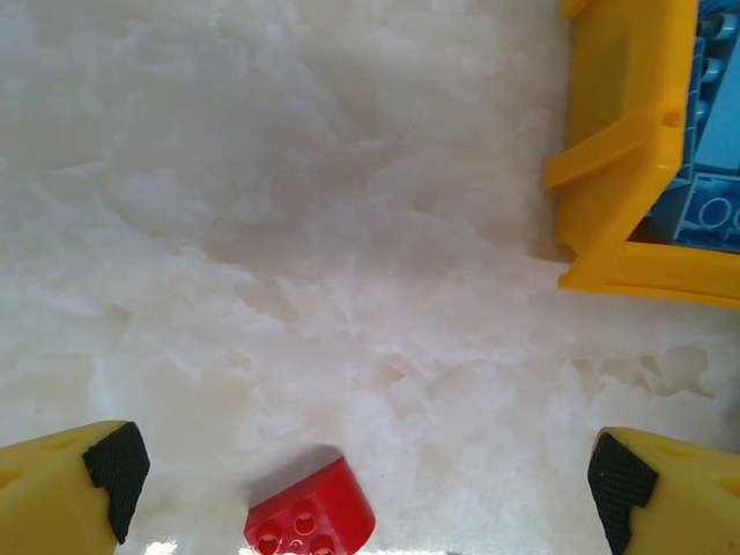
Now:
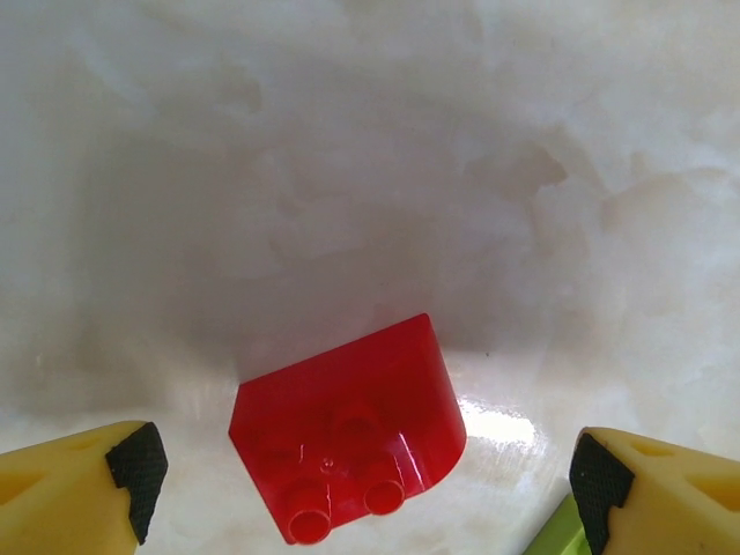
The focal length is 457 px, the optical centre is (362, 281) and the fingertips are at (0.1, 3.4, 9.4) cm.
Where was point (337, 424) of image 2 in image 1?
[297, 520]
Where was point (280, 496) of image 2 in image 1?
out of view
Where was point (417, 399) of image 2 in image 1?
[338, 502]
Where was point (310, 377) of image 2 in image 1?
[284, 498]
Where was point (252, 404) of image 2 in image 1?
[255, 516]
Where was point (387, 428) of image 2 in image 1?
[325, 519]
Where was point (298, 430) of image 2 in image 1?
[279, 524]
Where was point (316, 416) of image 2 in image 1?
[287, 517]
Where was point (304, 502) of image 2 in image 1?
out of view
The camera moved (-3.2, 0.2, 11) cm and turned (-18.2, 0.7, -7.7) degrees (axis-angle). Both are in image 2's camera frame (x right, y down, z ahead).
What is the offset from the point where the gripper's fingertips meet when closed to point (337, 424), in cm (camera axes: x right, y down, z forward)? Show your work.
Match in image 1: (297, 520)
Lens distortion: small
With the camera's turn undone = (297, 520) rotated by (18.2, -0.7, 7.7) degrees = (279, 348)
Shift in y = 348 - 424 = -76 px
Pixels from centre = 348 - 281 = 67 px
Depth = (focal length * move down - pixels from centre * move ahead) / shift = (457 * 0.2 - 67 * 11) / (-76) = (91.4 - 737) / (-76) = -645.6 / (-76) = 8.5 cm
Right of the camera = (x - centre x) * depth / focal length = (337 - 362) * 8.5 / 457 = -0.5 cm
Down from the camera = (y - centre y) * depth / focal length = (424 - 281) * 8.5 / 457 = 2.7 cm
Offset = (right, down, depth) - fingertips = (-0.5, 2.7, 8.5) - (0.1, 3.4, 9.4) = (-0.6, -0.7, -0.9) cm
Between the fingers? maybe
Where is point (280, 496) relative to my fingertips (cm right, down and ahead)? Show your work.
Match in image 1: out of view, so can't triangulate
Estimated depth ~ 9.0 cm
Right of the camera = (x - centre x) * depth / focal length = (280 - 362) * 9.0 / 457 = -1.6 cm
Down from the camera = (y - centre y) * depth / focal length = (496 - 281) * 9.0 / 457 = 4.2 cm
Offset = (right, down, depth) - fingertips = (-1.6, 4.2, 9.0) - (0.1, 3.4, 9.4) = (-1.7, 0.8, -0.4) cm
Between the fingers? yes
